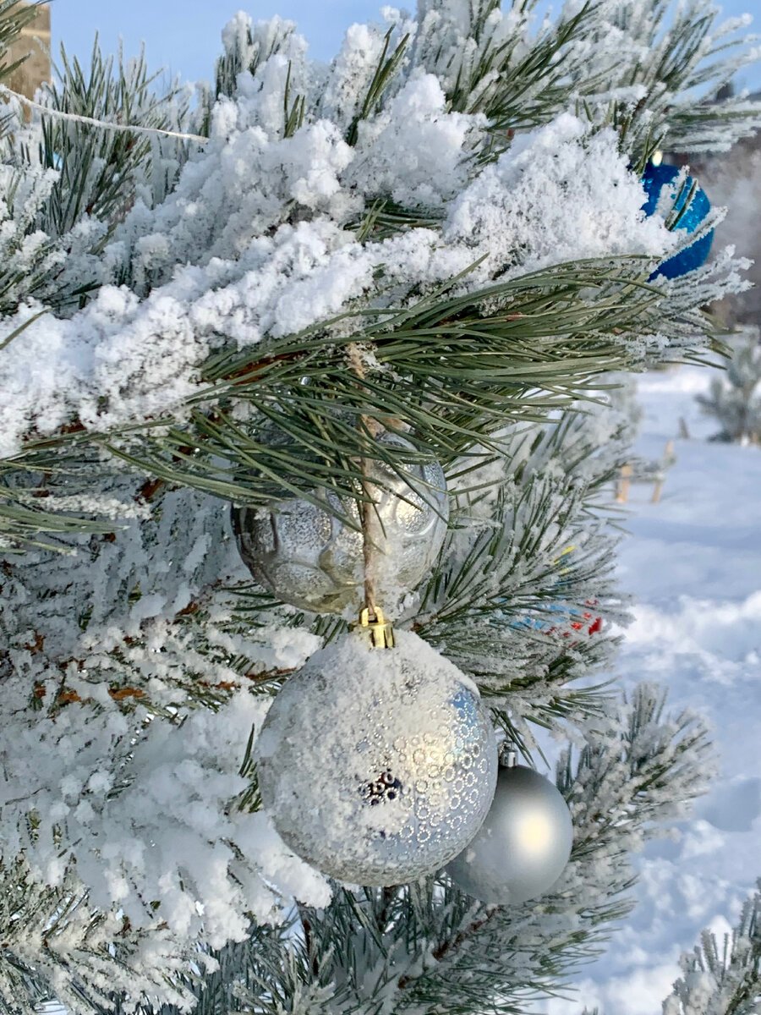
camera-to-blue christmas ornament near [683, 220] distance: 0.849 metres.
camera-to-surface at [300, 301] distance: 0.606 metres.
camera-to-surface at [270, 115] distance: 0.670 metres.
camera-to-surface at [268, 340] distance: 0.623 metres.
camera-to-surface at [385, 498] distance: 0.709 metres.
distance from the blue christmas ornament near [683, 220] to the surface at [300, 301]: 0.335 metres.
